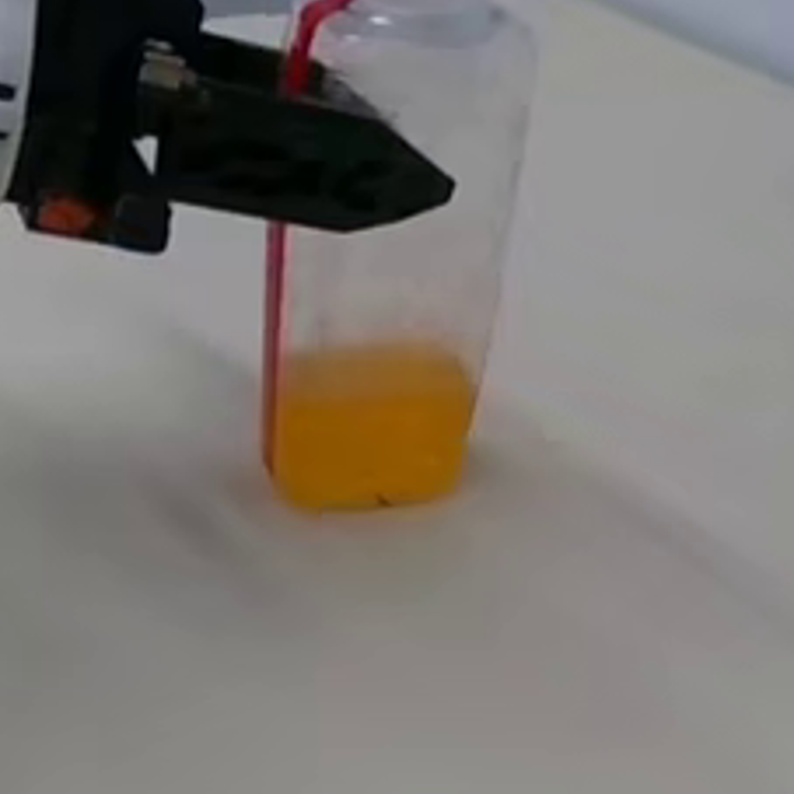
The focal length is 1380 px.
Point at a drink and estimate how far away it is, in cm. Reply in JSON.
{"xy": [372, 421], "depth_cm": 37.3}
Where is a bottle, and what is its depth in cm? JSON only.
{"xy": [379, 316], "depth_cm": 35.7}
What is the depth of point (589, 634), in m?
0.35
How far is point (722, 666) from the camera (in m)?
0.34
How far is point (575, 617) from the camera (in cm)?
35.6
